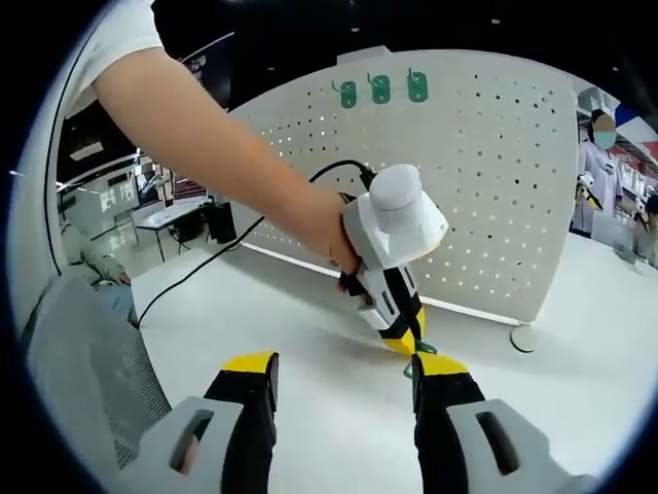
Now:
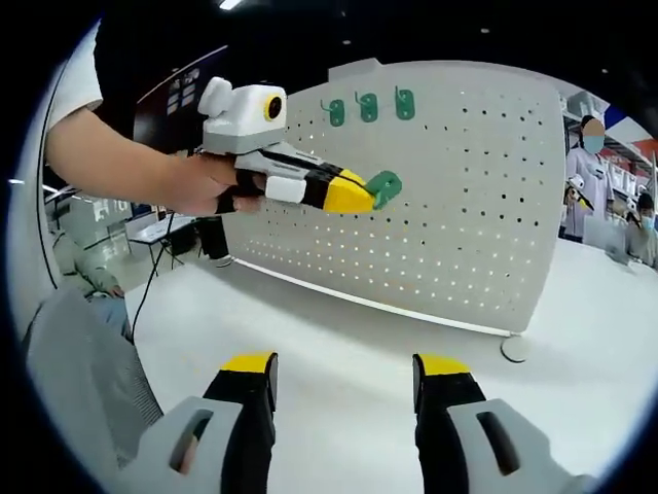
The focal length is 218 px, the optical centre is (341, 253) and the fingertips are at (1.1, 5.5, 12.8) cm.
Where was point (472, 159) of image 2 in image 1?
[485, 143]
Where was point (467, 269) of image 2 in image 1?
[478, 254]
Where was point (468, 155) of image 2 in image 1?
[481, 139]
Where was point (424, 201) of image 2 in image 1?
[436, 183]
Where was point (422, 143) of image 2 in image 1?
[435, 126]
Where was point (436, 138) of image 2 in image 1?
[449, 121]
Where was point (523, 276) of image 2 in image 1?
[535, 263]
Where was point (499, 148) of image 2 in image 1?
[512, 134]
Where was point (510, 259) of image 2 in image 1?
[522, 246]
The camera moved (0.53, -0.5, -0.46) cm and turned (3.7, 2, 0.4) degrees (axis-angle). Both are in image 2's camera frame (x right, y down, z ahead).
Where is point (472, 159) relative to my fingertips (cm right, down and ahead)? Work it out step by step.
Same point in image 1: (485, 143)
Lens distortion: too large to triangulate
Estimated depth ≈ 21.2 cm
Right of the camera ≈ 15.9 cm
Down from the camera ≈ -11.4 cm
From the fingertips = (right, down, depth) - fingertips = (15.9, -11.4, 21.2) - (1.1, 5.5, 12.8) = (14.8, -16.9, 8.4) cm
Would closing now pinch that exact spot? no
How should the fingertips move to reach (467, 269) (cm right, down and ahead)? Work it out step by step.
Same point in image 1: (478, 254)
Lens distortion: too large to triangulate
Estimated depth ≈ 26.3 cm
Right of the camera ≈ 17.2 cm
Down from the camera ≈ 2.2 cm
From the fingertips = (right, down, depth) - fingertips = (17.2, 2.2, 26.3) - (1.1, 5.5, 12.8) = (16.1, -3.3, 13.5) cm
Would closing now pinch that exact spot? no
